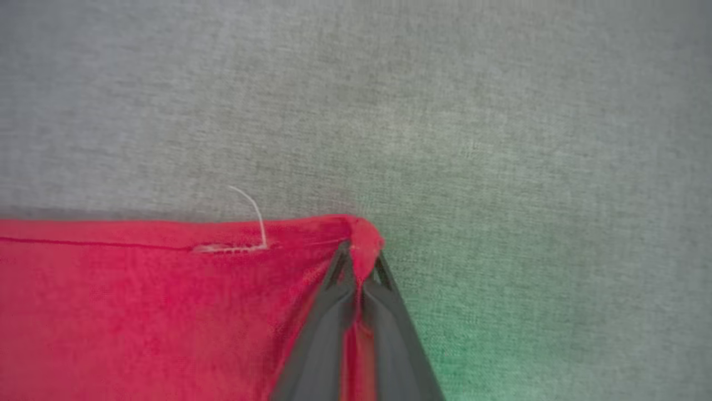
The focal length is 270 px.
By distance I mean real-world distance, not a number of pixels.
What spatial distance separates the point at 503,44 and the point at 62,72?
7.29 inches

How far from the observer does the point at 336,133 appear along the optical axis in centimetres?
10.8

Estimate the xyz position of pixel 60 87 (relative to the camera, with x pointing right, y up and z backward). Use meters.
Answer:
(-0.118, 0.044, -0.103)

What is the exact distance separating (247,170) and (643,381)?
18.8 centimetres

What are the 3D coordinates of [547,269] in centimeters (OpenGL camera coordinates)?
(7.8, -2.9, -11.0)

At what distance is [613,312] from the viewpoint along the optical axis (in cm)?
11.1

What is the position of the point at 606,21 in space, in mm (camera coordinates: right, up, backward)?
(121, 86, -126)

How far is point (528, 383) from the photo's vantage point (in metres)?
0.106

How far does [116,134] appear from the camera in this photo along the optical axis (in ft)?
0.335

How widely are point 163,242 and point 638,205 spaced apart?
0.195 metres

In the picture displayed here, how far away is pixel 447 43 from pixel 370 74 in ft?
0.123

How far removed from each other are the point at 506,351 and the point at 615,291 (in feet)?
0.180

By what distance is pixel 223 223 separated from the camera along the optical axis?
10.1 cm

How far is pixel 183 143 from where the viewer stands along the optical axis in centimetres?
10.4

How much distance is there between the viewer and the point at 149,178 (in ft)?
0.332

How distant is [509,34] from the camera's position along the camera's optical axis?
12.0 centimetres

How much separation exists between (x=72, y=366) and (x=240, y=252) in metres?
0.073

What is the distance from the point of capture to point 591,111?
0.390 feet
